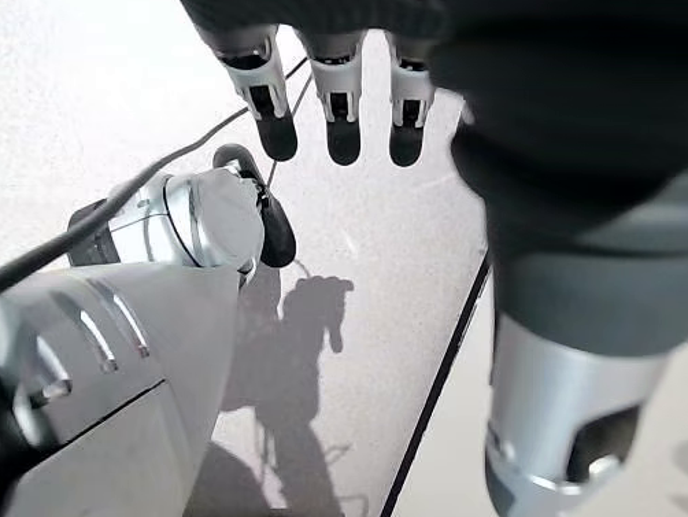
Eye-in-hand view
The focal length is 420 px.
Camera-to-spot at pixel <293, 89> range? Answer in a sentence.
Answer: The camera's distance to the spot at pixel <293, 89> comes out to 0.668 m.
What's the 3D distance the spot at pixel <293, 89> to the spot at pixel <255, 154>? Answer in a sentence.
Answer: The distance from the spot at pixel <293, 89> to the spot at pixel <255, 154> is 0.115 m.
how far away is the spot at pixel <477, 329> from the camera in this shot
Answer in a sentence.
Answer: From the viewpoint of this photo, the spot at pixel <477, 329> is 0.753 m away.
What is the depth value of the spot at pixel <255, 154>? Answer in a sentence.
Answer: In camera coordinates, the spot at pixel <255, 154> has a depth of 0.666 m.
